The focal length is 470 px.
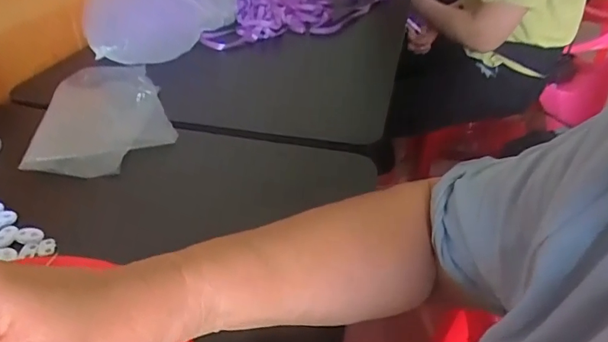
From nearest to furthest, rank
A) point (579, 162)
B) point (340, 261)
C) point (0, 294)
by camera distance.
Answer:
point (0, 294) → point (579, 162) → point (340, 261)

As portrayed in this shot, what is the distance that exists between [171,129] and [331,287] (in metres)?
0.309

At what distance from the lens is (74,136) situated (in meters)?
0.523

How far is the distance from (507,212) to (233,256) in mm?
157

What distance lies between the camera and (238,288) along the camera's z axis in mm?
245

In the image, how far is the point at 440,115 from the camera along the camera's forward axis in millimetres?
1174

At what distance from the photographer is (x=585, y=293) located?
0.219 m

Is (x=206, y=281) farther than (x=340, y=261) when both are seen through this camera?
No

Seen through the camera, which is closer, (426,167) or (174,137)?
(174,137)

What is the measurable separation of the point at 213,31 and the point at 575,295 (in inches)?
25.95

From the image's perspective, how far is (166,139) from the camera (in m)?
0.512

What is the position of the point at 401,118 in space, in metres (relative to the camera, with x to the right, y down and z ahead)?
(0.229, -0.122, 1.099)

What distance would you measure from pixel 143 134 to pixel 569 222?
42.9 centimetres

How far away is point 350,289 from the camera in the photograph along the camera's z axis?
0.299m

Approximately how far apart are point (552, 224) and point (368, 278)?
0.119 metres

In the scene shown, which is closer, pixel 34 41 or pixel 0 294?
pixel 0 294

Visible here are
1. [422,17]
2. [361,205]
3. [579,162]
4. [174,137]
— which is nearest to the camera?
[579,162]

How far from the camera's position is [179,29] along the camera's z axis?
0.760 meters

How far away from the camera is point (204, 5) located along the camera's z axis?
0.706 meters

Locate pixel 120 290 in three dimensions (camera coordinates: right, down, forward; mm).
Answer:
(-79, 51, 203)

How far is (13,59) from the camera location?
0.700 metres

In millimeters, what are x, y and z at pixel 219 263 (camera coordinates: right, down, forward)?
(-45, 48, 246)

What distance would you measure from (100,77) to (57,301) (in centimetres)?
48.4
